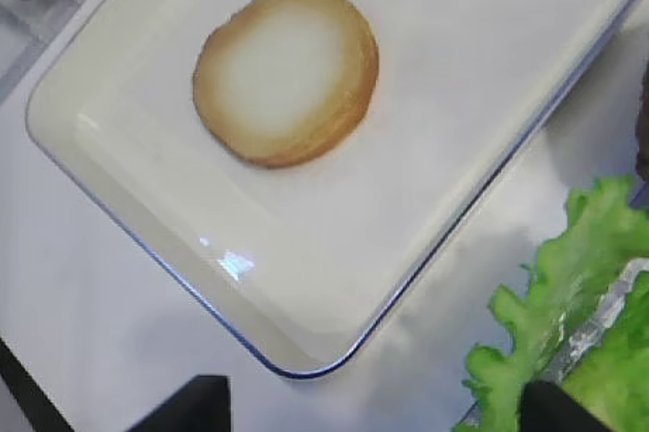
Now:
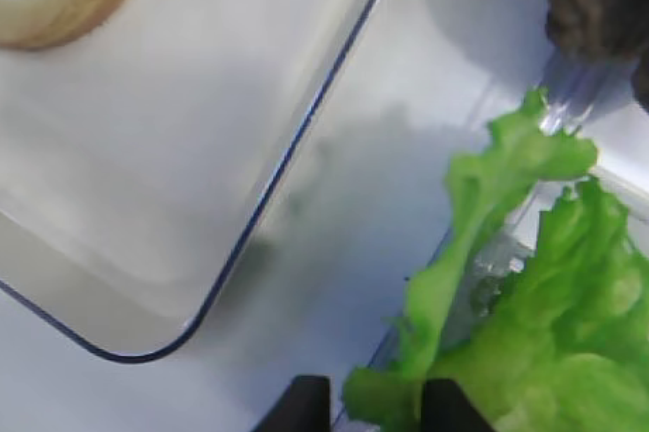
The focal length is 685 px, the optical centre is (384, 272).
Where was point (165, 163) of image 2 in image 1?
[344, 251]
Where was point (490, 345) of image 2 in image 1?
[580, 369]
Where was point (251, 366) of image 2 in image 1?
[380, 410]
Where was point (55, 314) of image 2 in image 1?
[248, 341]
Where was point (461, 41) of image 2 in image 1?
[574, 186]
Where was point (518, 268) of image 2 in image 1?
hidden
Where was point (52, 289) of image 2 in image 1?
[246, 327]
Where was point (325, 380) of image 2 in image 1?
on the gripper
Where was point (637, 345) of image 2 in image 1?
out of view
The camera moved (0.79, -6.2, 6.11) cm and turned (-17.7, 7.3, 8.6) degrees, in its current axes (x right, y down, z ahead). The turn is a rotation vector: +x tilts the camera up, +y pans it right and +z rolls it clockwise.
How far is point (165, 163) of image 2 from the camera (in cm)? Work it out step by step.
Match in image 1: (344, 251)
Lens distortion: small
Corrected for the turn = (344, 251) rotated by (17.7, -7.3, -8.6) degrees = (230, 42)
Shift in y = 42 − 163 = -121 px
Pixels from centre = 42 − 272 = -230 px
Depth = (focal length × move down − pixels from centre × move ahead) ÷ shift = (685 × (-6.2) − (-230) × 6.11) ÷ (-121) = (-4247 − (-1405.3)) ÷ (-121) = -2841.7 ÷ (-121) = 23.5 cm
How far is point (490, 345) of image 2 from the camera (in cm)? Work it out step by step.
Match in image 1: (580, 369)
Lens distortion: small
Corrected for the turn = (580, 369) rotated by (17.7, -7.3, -8.6) degrees = (486, 133)
Shift in y = 133 − 345 = -212 px
Pixels from centre = 133 − 272 = -139 px
Depth = (focal length × move down − pixels from centre × move ahead) ÷ shift = (685 × (-6.2) − (-139) × 6.11) ÷ (-212) = (-4247 − (-849.29)) ÷ (-212) = -3397.71 ÷ (-212) = 16.0 cm
